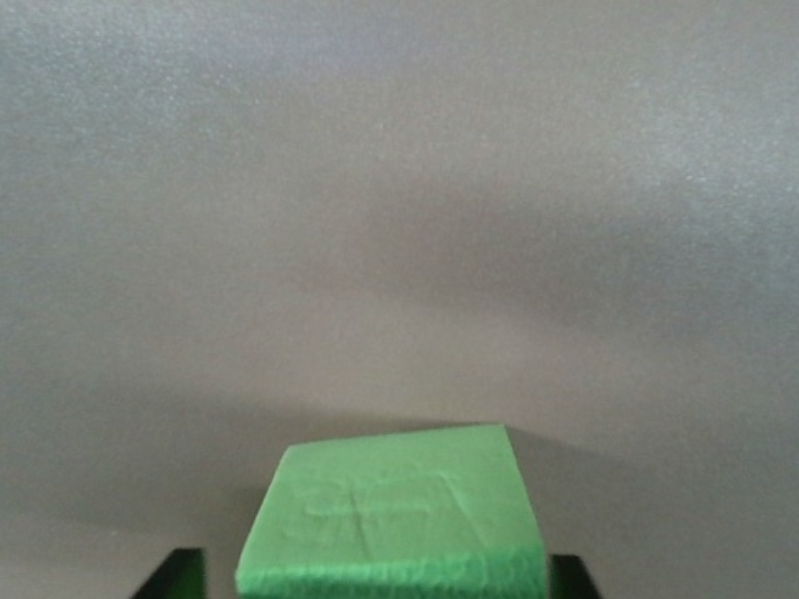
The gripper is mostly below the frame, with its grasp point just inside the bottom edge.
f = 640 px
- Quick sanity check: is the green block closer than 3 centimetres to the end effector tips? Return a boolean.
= false
